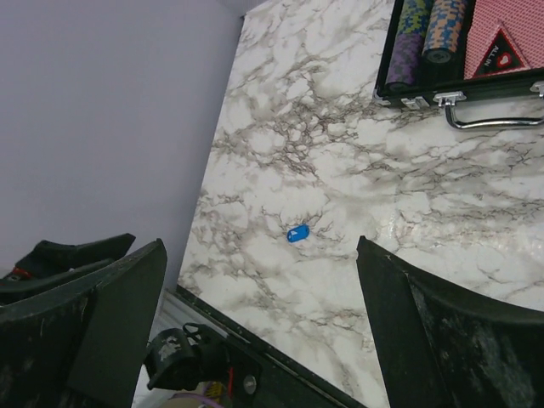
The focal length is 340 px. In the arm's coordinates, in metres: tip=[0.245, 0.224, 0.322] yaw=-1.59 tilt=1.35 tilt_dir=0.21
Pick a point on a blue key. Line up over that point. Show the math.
Blue key: at (299, 233)
Spot straight below the gripper: (476, 298)
Gap right in the picture ≈ -0.236 m
Gap up in the picture ≈ 0.126 m
Picture right, in the arm's axes = (cos(yaw), sin(yaw)) = (cos(-1.59), sin(-1.59)) = (-0.019, -1.000)
Picture up, in the arm's axes = (-sin(yaw), cos(yaw)) = (1.000, -0.019)
Move = gap right × picture right + gap up × picture up = -0.236 × (-0.019, -1.000) + 0.126 × (1.000, -0.019) = (0.130, 0.234) m
New position = tip + move = (0.245, 0.224) + (0.130, 0.234) = (0.375, 0.458) m
Length of the move = √(0.130² + 0.234²) = 0.268 m
Lined up to begin with (within 0.02 m)? 0.268 ≥ 0.02, so no
